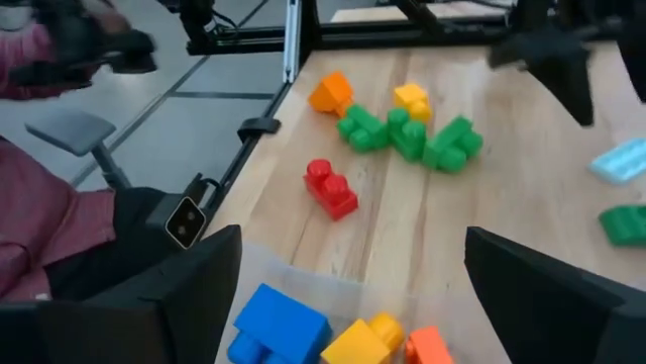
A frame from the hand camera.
How far is the small blue brick at 620,165 from where the fingertips are? A rough figure will do.

Roughly 36cm

